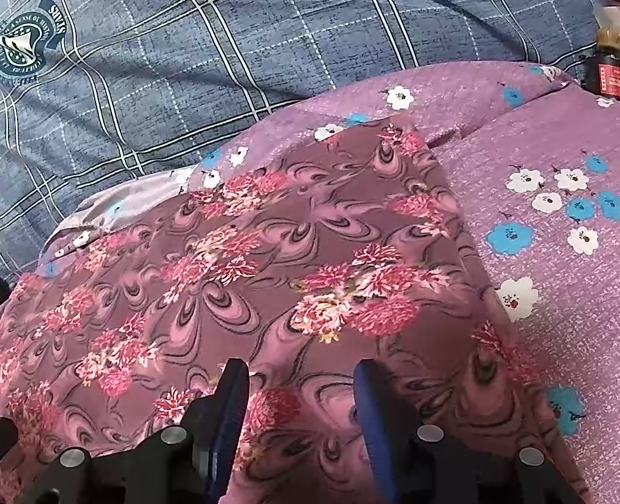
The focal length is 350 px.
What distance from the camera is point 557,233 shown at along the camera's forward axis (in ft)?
0.502

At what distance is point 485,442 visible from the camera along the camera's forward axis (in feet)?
0.291

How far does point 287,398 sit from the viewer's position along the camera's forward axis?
0.129 meters

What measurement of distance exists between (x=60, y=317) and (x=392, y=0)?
40.2cm

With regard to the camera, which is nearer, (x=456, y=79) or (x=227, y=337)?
(x=227, y=337)

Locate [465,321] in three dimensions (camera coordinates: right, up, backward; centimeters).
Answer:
(6.1, -2.6, -12.6)

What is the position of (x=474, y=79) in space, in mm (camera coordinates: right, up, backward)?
(140, 149, -249)

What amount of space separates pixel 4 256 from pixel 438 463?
0.569 m

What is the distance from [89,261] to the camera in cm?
27.5

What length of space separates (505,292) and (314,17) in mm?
282

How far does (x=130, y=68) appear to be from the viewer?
0.287m

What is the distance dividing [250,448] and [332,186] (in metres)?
0.162

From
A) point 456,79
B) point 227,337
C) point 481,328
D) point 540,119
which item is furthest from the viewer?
point 456,79

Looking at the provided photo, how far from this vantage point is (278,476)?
10.7cm

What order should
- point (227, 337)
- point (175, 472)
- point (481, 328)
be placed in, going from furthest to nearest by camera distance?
1. point (227, 337)
2. point (481, 328)
3. point (175, 472)

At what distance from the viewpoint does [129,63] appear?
0.934ft

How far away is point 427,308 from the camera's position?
0.132 m

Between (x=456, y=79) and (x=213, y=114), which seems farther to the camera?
(x=213, y=114)

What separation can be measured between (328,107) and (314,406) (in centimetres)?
23.9

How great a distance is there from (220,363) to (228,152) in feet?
0.672

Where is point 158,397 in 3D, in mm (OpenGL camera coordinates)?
(-76, -72, -154)

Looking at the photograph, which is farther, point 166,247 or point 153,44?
point 153,44

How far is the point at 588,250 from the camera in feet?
0.455
